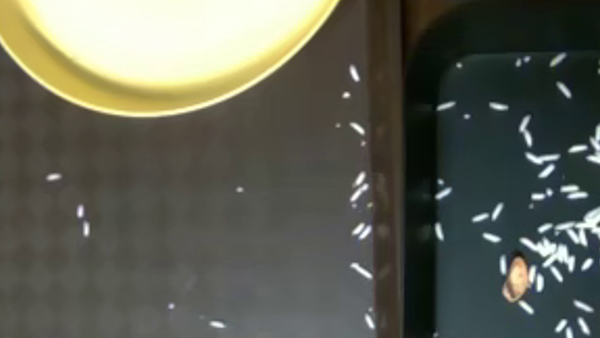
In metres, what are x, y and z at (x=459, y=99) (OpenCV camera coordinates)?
(0.061, -0.027, 0.264)

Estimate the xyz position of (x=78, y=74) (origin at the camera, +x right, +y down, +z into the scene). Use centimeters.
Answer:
(-9.9, -4.2, 29.6)

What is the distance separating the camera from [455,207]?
0.862 ft

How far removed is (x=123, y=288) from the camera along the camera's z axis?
0.962ft

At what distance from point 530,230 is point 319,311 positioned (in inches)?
3.41

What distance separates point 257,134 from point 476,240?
0.317 feet

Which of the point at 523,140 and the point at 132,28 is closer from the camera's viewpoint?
the point at 523,140

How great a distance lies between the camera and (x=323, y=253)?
0.897 ft

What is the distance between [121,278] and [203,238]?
42mm

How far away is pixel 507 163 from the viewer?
25.9 centimetres

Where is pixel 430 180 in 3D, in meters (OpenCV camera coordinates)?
(0.050, 0.004, 0.264)

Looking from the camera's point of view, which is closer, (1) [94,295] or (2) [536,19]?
(2) [536,19]

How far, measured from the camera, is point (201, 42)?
0.940 ft

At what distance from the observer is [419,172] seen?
26.2 centimetres

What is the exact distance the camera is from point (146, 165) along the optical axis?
29.3 centimetres

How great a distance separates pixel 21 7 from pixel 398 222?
194 mm

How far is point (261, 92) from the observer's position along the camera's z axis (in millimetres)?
282

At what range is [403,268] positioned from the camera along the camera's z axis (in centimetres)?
25.3

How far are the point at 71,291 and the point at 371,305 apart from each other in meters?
0.134

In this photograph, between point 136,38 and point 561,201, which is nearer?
point 561,201

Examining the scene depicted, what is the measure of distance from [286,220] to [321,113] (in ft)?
0.150
